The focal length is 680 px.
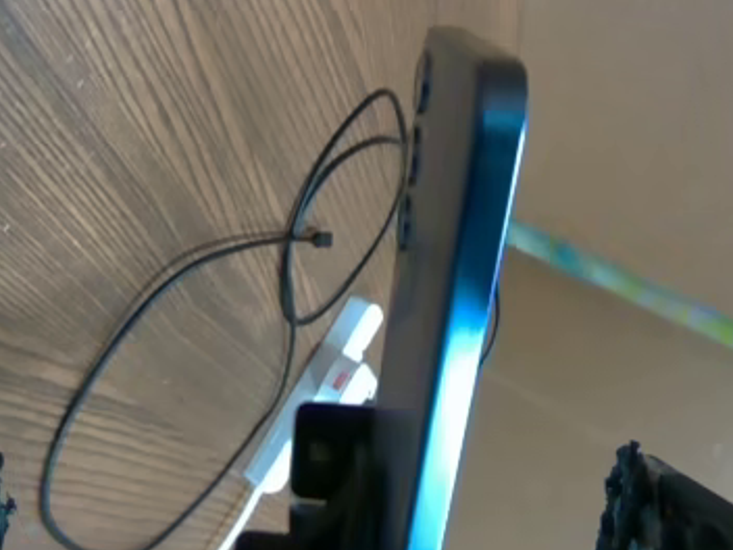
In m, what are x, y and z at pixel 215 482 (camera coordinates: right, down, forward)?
(-0.134, 0.182, 0.587)

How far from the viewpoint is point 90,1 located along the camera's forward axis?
0.261 meters

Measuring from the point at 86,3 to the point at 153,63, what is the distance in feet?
0.162

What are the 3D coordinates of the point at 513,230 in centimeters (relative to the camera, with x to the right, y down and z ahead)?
(22.8, -7.2, 110.8)

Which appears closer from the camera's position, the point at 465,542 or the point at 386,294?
the point at 386,294

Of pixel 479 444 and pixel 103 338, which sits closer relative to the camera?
pixel 103 338

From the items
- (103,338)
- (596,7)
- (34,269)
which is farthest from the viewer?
(596,7)

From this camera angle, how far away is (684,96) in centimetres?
71.0

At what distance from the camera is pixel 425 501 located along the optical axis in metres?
0.138

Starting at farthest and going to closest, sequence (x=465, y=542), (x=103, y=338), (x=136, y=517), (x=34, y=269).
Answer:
(x=465, y=542)
(x=136, y=517)
(x=103, y=338)
(x=34, y=269)

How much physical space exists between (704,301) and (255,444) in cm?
68.1

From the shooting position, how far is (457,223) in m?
0.113

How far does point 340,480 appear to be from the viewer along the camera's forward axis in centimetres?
27.0

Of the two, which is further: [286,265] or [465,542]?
[465,542]

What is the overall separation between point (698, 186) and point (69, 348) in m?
0.719

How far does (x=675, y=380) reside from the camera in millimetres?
1003

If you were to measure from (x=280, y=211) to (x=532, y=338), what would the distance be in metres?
0.681

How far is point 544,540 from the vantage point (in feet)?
3.073

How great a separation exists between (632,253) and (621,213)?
3.33 inches

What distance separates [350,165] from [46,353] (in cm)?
28.4

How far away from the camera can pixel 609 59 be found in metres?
0.719

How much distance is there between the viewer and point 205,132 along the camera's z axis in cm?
36.1

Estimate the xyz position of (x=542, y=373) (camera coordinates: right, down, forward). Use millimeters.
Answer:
(253, 144, 1035)
